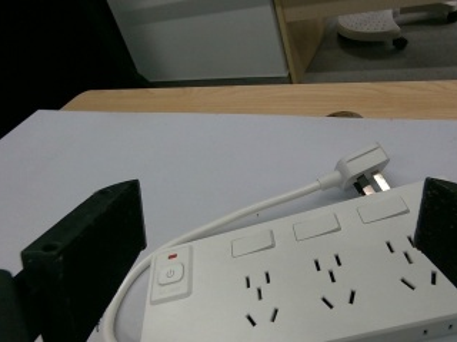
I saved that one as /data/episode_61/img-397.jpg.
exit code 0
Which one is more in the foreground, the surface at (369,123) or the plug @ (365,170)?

plug @ (365,170)

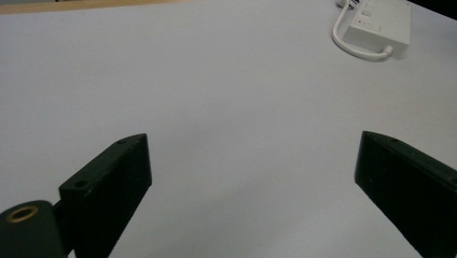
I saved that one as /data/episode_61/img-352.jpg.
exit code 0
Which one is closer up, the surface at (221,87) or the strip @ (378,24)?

surface at (221,87)

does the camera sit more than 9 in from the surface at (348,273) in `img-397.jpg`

no

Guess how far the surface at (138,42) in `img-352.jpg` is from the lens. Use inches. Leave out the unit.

11.5

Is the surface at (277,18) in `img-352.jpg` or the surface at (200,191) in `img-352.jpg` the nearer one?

surface at (200,191) in `img-352.jpg`

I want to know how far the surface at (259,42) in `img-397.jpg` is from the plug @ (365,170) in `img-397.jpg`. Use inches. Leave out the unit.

52.0

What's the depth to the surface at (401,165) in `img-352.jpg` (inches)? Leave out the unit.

2.9

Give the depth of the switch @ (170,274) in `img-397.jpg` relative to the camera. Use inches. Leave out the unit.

8.3

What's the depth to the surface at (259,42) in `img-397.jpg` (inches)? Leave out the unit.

55.0

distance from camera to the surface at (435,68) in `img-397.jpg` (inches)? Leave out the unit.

49.8

